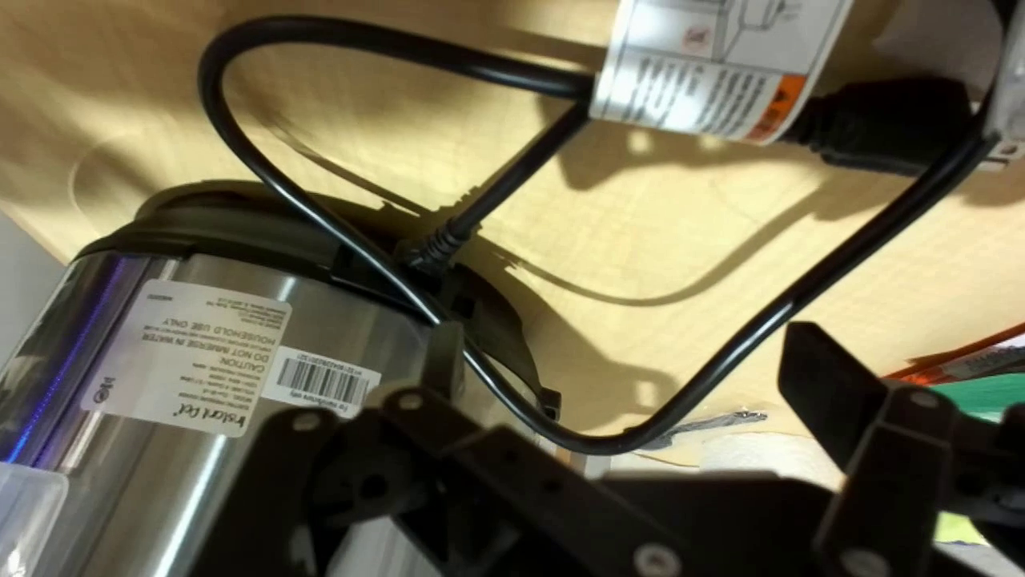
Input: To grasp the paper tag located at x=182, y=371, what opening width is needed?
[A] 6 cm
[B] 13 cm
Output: A
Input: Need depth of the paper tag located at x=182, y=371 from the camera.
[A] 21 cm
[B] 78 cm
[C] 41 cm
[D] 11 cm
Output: A
